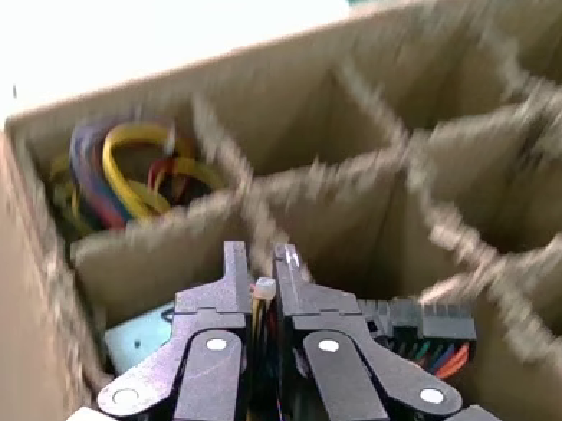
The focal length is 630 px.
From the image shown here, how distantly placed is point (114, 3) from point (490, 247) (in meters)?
0.59

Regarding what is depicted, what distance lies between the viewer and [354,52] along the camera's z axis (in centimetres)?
38.9

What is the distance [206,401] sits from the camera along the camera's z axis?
97 millimetres

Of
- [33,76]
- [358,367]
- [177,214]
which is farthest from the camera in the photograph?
[33,76]

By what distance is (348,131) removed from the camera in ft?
1.28

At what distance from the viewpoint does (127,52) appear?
75.9cm

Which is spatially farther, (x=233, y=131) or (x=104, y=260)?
(x=233, y=131)

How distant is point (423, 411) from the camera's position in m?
0.10

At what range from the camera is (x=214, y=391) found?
0.330ft

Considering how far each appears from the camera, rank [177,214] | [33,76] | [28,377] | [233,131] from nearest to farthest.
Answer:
[28,377]
[177,214]
[233,131]
[33,76]

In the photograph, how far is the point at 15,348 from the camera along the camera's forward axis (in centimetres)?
26.8

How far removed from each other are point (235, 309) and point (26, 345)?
165 mm

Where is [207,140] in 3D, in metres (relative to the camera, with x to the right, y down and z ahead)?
(-0.040, -0.037, 0.336)

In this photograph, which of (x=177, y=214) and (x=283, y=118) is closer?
(x=177, y=214)

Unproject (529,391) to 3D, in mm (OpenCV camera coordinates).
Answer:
(113, 84, 295)

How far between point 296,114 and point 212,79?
6.8 centimetres

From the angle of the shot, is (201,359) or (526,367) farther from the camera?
(526,367)

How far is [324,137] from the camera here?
0.42 m

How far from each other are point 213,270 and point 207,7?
561 millimetres

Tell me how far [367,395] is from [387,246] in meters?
0.29

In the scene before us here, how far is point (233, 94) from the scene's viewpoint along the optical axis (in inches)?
14.45

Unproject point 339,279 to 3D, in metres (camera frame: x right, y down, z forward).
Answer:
(0.037, 0.046, 0.416)

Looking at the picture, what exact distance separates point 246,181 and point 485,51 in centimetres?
18.2
